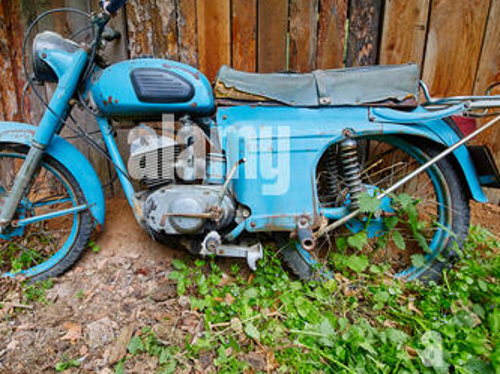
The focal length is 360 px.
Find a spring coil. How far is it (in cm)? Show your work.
Pixel: (350, 170)
Edge pixels: (347, 138), (355, 209)
Apparent size = √((355 - 347)² + (209 - 138)²) = 71 px
Physical size ≈ 23.3 cm
Depth = focal length × physical size / apparent size = 360 × 23.3 / 71 = 118.1 cm
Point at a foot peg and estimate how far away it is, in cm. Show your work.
Pixel: (230, 250)
Edge pixels: (201, 244), (262, 257)
Apparent size = √((262 - 201)² + (257 - 244)²) = 62 px
Physical size ≈ 20.0 cm
Depth = focal length × physical size / apparent size = 360 × 20.0 / 62 = 116.1 cm
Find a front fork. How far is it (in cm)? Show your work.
Pixel: (44, 132)
Edge pixels: (0, 232), (81, 50)
Apparent size = √((81 - 0)² + (232 - 50)²) = 199 px
Physical size ≈ 66.5 cm
Depth = focal length × physical size / apparent size = 360 × 66.5 / 199 = 120.3 cm
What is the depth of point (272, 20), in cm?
144.4
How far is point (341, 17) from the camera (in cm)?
141.1
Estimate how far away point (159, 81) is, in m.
1.12
